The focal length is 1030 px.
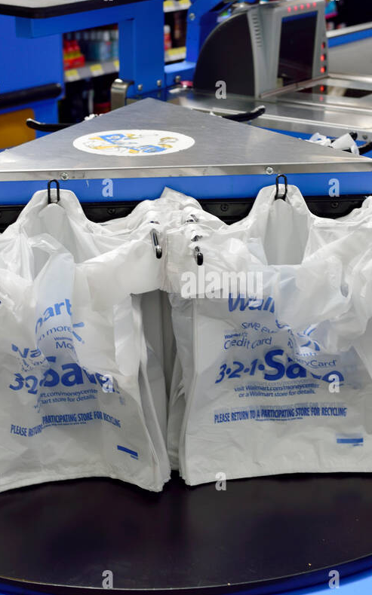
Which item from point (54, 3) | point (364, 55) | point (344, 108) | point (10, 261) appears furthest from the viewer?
point (364, 55)

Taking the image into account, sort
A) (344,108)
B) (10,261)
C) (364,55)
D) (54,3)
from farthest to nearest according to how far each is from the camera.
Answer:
(364,55) → (344,108) → (54,3) → (10,261)

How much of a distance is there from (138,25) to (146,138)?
3.57ft

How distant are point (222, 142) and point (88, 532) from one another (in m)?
0.75

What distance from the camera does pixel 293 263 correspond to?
1.79m

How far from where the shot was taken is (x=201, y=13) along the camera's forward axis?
10.6 ft

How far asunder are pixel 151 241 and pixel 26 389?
336 mm

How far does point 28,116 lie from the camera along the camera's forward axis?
448 centimetres

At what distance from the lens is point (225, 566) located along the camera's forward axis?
1.65 m

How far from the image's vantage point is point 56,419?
5.89 feet

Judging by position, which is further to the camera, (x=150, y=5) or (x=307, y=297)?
(x=150, y=5)

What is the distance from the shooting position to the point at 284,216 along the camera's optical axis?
175 centimetres

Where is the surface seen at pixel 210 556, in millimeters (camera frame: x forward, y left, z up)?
(1672, -39, -422)

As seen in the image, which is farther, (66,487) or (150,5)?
(150,5)

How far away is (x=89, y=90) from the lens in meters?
6.25

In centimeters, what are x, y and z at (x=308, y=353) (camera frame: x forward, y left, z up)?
(171, -20, -9)

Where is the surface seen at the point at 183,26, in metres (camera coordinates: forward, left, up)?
(6.69, 0.01, 1.74)

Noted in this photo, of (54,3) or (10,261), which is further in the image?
(54,3)

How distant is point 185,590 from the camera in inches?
62.7

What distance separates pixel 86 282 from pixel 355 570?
2.10 feet

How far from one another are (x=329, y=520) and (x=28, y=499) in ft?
1.71

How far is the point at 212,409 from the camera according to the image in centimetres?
177

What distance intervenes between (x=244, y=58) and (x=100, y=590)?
1.91 meters
